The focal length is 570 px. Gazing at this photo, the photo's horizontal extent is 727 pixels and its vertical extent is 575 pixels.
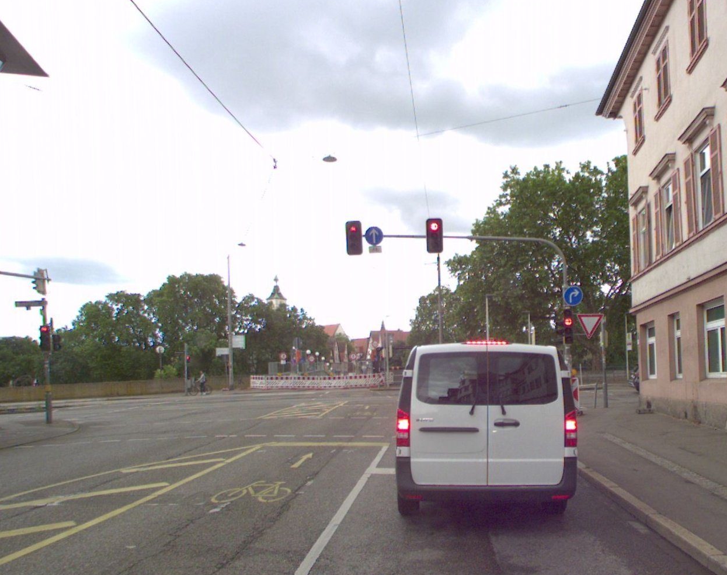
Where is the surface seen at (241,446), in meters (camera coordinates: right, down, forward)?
(-2.44, 3.27, 11.89)

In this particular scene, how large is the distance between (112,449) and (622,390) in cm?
2430

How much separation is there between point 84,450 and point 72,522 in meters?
7.05

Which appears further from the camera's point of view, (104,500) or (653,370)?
(653,370)

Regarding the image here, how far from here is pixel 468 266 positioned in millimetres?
44992

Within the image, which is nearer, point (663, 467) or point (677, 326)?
point (663, 467)

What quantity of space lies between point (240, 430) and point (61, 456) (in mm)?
3919

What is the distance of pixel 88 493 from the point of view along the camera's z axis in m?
7.76

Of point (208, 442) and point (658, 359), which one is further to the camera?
point (658, 359)

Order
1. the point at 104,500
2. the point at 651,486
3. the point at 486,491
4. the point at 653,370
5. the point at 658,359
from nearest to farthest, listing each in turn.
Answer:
the point at 486,491 → the point at 651,486 → the point at 104,500 → the point at 658,359 → the point at 653,370

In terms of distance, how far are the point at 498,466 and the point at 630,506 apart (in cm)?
183

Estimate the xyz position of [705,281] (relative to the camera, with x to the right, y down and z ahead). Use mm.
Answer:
(8011, -185, 12326)

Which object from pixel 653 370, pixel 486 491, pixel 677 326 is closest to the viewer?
pixel 486 491

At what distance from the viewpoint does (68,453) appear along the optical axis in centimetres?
1236

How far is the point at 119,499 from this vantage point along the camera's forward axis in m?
7.34

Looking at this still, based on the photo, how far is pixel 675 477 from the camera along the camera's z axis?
6946mm

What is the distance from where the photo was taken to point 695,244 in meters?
13.1

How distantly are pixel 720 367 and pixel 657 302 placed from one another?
14.1ft

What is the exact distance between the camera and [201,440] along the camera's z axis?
42.5 feet

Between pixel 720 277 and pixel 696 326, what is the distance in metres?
1.78

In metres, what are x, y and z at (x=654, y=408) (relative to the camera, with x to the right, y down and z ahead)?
(9.03, 3.63, 16.04)

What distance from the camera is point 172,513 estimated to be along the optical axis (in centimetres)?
643

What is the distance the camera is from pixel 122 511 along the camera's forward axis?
21.9 feet
